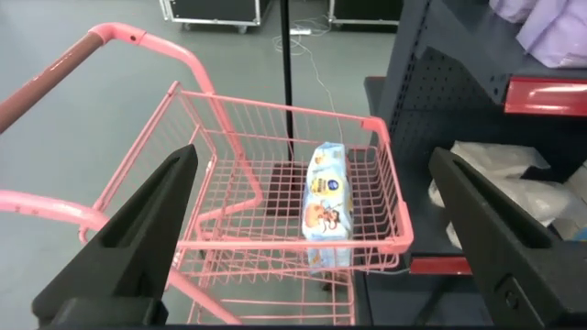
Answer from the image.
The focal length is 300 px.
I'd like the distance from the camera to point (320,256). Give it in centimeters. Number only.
47.5
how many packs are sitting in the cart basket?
There is one pack in the basket.
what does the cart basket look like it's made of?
Painted metal wire
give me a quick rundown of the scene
A pink shopping cart stands on a grey floor, with a light blue pack printed with cartoon characters in its basket. To the right is a dark shelf unit with red edges, holding lavender packs up top and whitish plastic-wrapped packs lower down. Two black cases with silver edges and a white cable are on the floor at the back, and black gripper fingers show at both sides.
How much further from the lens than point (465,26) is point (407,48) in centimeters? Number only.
18.8
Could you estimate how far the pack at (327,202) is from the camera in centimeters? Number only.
49.8
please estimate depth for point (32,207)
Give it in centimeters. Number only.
32.7
